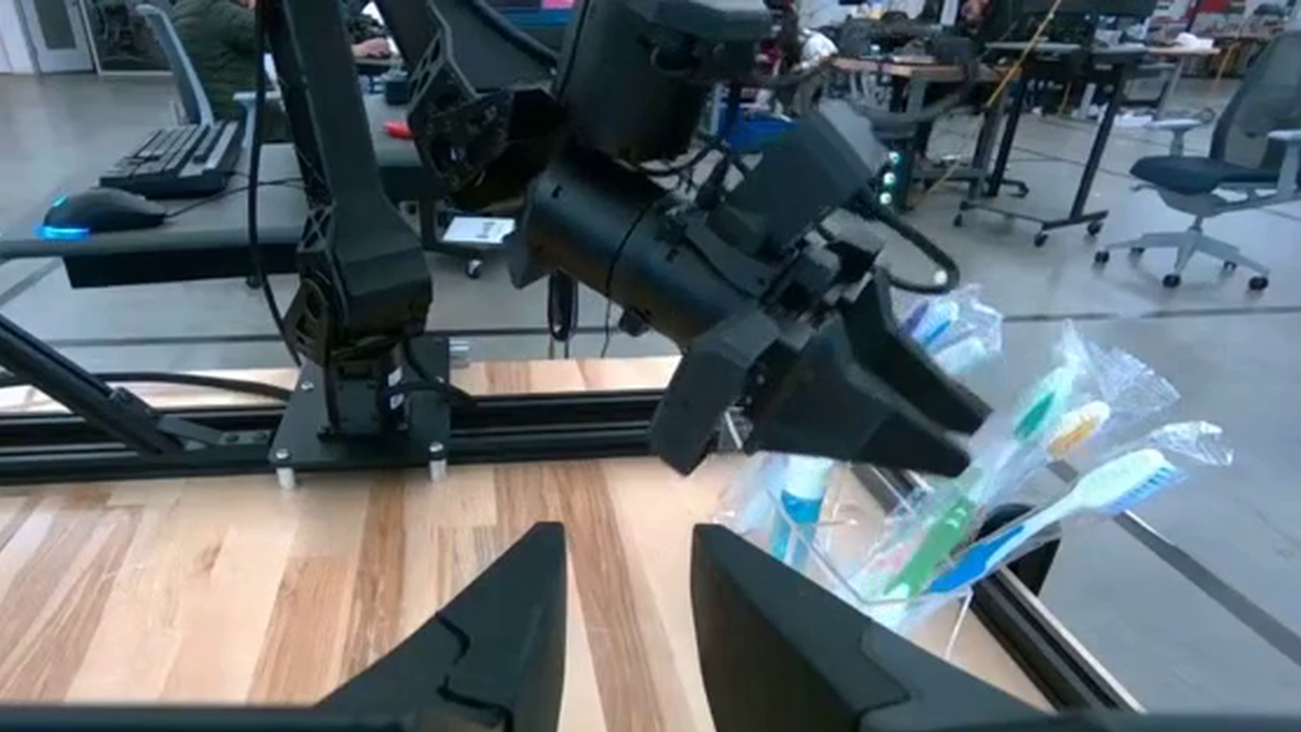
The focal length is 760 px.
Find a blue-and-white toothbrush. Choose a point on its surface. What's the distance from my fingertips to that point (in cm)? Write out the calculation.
Where the fingertips would meet: pixel (632, 552), depth: about 10.9 cm
Blue-and-white toothbrush: pixel (1126, 480), depth: about 27.3 cm
Forward = object depth - fingertip depth = 27.3 - 10.9 = 16.4 cm
Right of the fingertips: about 19.5 cm
Down from the fingertips: about 0.2 cm
Distance = sqrt(forward^2 + right^2 + down^2) = sqrt(16.4^2 + 19.5^2 + 0.2^2) = 25.5 cm
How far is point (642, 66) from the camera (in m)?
0.278
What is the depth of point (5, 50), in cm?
547.6
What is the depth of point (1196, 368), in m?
2.897
